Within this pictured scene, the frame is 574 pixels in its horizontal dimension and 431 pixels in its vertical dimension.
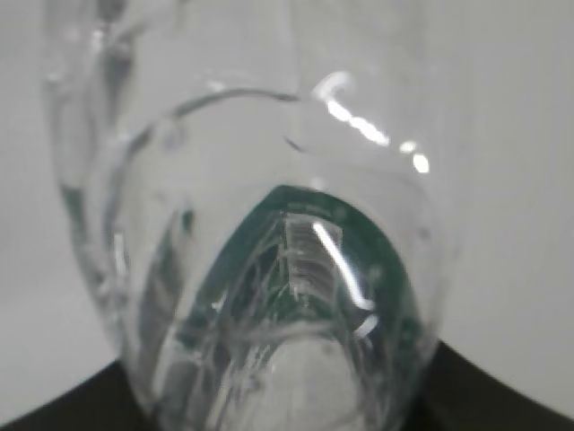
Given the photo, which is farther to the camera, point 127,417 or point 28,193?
point 28,193

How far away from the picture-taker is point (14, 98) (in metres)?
0.24

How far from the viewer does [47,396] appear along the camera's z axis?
288 mm

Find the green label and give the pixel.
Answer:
(305, 260)

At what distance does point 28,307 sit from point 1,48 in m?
0.15

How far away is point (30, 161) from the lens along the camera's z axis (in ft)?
0.83

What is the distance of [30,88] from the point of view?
0.25m

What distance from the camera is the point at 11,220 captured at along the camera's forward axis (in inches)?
9.75

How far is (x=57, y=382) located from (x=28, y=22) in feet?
0.74

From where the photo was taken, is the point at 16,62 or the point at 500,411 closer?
the point at 500,411

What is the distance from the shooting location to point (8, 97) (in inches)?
9.15

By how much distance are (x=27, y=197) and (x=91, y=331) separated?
0.12 meters

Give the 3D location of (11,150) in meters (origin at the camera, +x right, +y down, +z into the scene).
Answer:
(-0.151, -0.027, 0.241)

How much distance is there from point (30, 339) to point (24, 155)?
11.2 cm

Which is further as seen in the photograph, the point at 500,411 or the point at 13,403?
the point at 13,403

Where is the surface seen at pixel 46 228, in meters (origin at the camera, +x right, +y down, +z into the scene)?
(-0.149, 0.018, 0.272)

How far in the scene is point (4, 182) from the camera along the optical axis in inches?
9.48

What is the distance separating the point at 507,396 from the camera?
67mm
